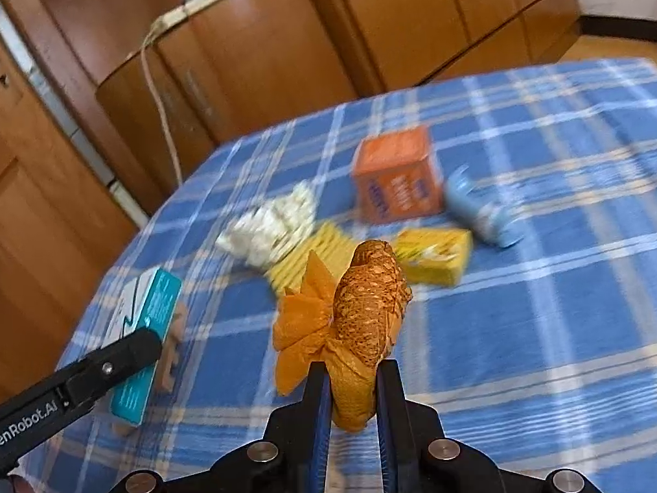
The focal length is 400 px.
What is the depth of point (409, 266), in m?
0.213
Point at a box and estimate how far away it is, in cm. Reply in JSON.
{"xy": [396, 172], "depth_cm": 23.7}
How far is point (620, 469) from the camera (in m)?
0.114
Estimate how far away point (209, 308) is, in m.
0.282
